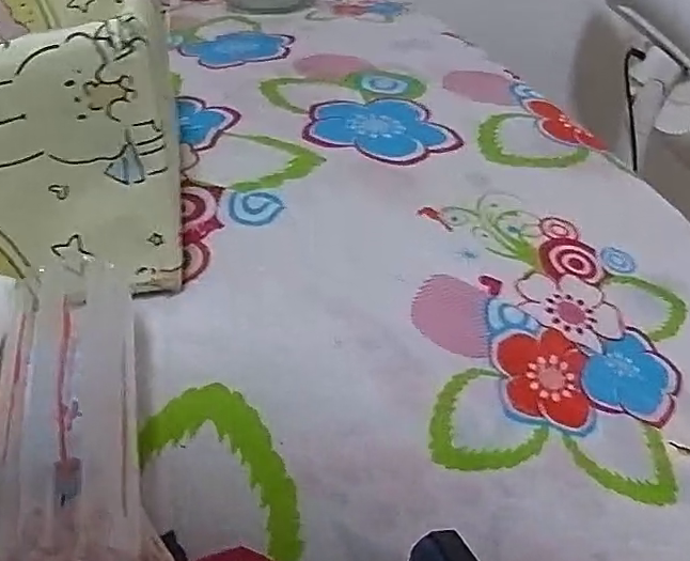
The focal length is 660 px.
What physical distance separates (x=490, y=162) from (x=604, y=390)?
0.483 feet

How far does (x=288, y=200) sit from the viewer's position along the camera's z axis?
0.276m

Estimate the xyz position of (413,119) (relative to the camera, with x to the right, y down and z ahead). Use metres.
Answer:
(0.040, -0.087, 0.352)

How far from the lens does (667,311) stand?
0.750 feet

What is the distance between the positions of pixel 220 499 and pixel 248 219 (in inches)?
5.21

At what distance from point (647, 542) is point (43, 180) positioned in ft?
0.656

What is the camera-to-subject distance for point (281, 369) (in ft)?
0.645

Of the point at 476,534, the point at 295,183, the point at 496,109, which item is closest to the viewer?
the point at 476,534

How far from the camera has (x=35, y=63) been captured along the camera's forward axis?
0.160 metres

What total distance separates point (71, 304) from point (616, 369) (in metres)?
0.168

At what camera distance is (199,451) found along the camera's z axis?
0.170 meters

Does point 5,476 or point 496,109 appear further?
point 496,109

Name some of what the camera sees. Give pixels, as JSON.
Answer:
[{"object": "clear packet", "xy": [69, 473]}]

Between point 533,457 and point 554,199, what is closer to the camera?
point 533,457

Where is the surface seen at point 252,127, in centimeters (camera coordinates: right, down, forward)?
(-4.6, -8.0, 33.8)

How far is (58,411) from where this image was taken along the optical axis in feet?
0.434

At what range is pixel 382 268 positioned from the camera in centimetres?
23.9

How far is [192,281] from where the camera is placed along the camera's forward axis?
229mm
